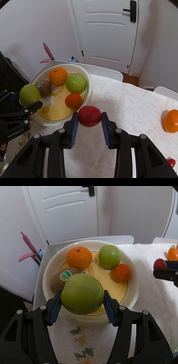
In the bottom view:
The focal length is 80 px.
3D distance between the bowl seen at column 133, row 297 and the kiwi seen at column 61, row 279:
131 mm
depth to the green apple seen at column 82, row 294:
85 mm
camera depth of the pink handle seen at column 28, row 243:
263 mm
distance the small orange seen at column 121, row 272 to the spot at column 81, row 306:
106 mm
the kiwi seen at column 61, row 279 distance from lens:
141 mm
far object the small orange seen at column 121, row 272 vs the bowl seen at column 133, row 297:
the small orange
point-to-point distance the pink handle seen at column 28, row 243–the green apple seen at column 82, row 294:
335 mm
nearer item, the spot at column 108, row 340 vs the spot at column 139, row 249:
the spot at column 108, row 340
